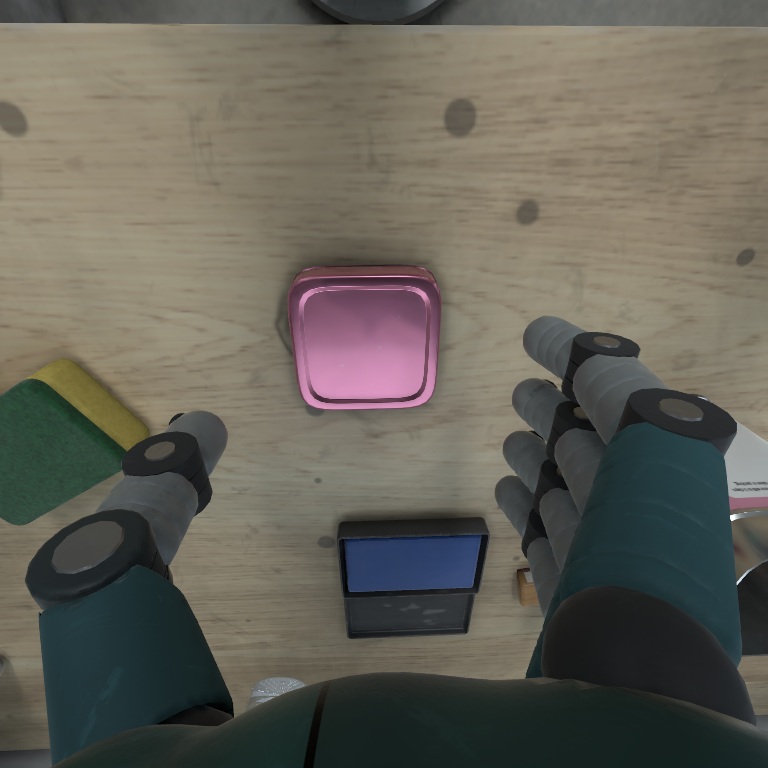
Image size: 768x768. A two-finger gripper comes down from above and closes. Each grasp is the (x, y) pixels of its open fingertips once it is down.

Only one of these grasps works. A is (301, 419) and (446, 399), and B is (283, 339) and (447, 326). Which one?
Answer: B

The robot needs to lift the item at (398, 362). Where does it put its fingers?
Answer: [[282, 337], [447, 335]]

